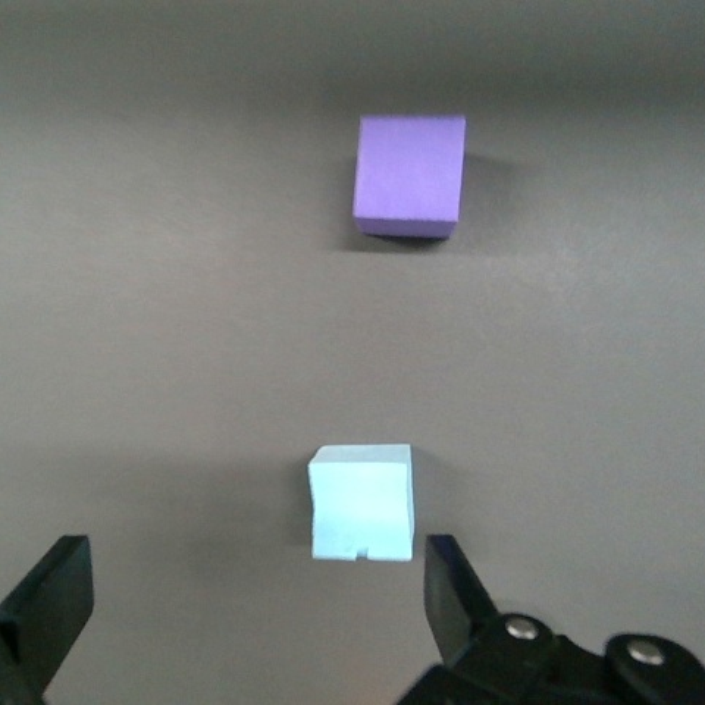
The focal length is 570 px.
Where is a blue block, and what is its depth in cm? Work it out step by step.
Pixel: (360, 483)
Endpoints: (314, 504), (412, 502)
Size in pixels = √((412 − 314)² + (504 − 502)²) = 98 px
Actual size ≈ 5.8 cm
Depth = focal length × actual size / size in pixels = 570 × 5.8 / 98 = 33.7 cm
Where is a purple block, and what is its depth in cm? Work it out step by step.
Pixel: (409, 165)
Endpoints: (357, 172), (461, 178)
Size in pixels = √((461 − 357)² + (178 − 172)²) = 104 px
Actual size ≈ 6.2 cm
Depth = focal length × actual size / size in pixels = 570 × 6.2 / 104 = 34.0 cm
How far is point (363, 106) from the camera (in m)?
0.394
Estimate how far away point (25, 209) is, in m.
0.452
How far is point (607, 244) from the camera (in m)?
0.365
